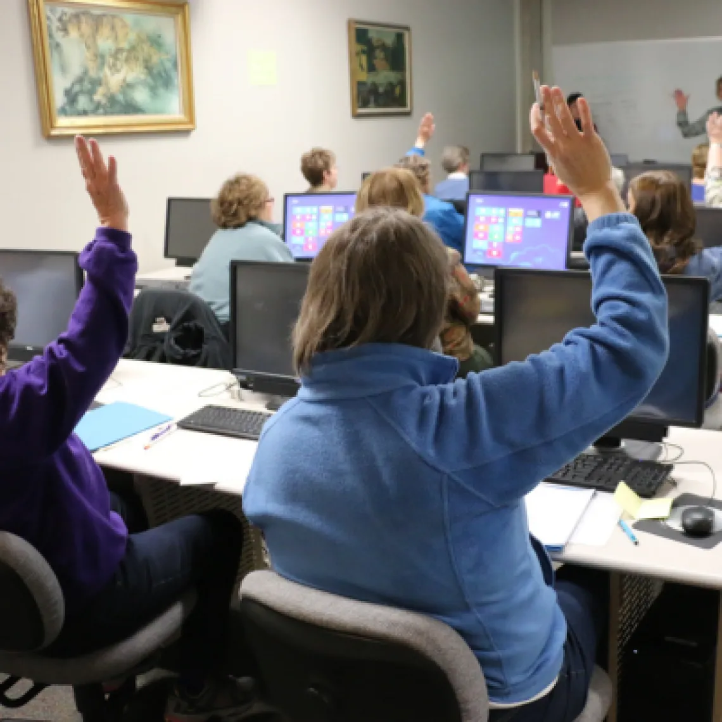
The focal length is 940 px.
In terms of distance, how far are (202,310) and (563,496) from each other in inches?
65.8

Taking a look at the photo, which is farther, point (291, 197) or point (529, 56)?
point (529, 56)

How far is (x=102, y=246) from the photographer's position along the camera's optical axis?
1815 millimetres

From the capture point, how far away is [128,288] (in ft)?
5.96

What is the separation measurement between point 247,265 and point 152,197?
2.93 metres

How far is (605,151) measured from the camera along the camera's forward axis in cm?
141

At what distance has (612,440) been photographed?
2.26 meters

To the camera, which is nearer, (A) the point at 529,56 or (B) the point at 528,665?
(B) the point at 528,665

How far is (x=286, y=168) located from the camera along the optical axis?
6.41 m

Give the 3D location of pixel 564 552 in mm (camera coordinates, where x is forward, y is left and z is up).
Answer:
(1770, -385, -362)

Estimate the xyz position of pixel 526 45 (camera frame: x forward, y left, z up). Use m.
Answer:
(8.95, -1.58, 3.01)

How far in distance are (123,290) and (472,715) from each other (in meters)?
1.01

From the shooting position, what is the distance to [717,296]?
359 centimetres

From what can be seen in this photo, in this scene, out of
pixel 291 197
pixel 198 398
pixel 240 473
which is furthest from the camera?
pixel 291 197

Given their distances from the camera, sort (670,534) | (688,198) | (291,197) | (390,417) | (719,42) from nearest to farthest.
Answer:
(390,417) < (670,534) < (688,198) < (291,197) < (719,42)

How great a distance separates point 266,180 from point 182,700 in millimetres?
4468

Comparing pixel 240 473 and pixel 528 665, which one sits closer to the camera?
pixel 528 665

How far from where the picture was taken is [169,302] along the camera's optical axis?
3277 mm

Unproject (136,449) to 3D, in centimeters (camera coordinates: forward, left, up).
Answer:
(243, 58, -23)

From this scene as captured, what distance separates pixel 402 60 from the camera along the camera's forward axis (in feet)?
24.1

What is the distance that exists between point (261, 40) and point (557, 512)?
4.84 metres

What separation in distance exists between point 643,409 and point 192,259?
358cm

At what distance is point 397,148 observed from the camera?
7.48 m
